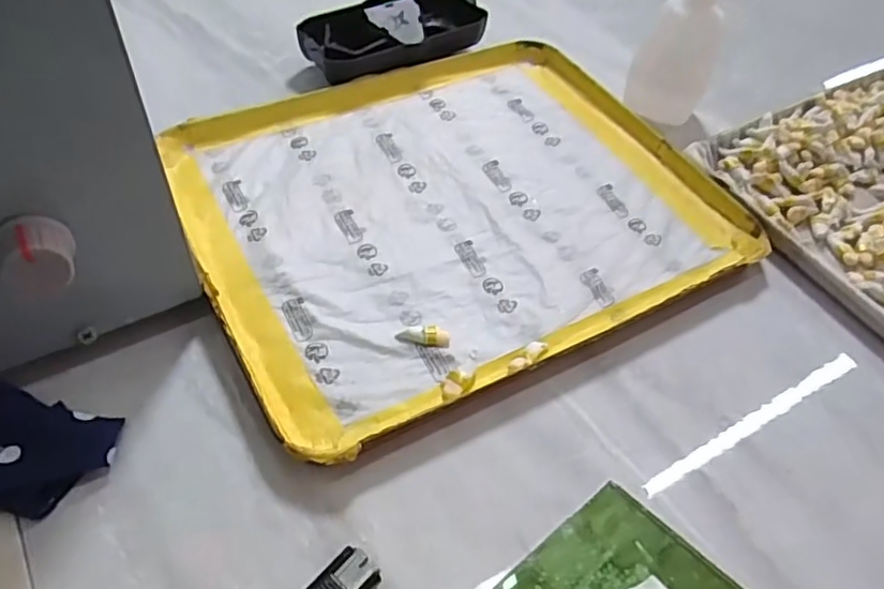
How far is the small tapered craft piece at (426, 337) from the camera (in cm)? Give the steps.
Edges: (395, 335), (450, 340)
Physical size ~ 2.3 cm
Size in the image = sqrt((450 - 395)**2 + (340 - 335)**2) = 55 px
Focal length ~ 660 px
Depth = focal length * physical size / size in the image = 660 * 2.3 / 55 = 27.6 cm
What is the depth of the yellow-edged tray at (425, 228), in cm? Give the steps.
Edges: (262, 413), (726, 188)
Physical size ~ 25.4 cm
Size in the image = sqrt((726 - 262)**2 + (413 - 188)**2) = 516 px
Depth = focal length * physical size / size in the image = 660 * 25.4 / 516 = 32.5 cm
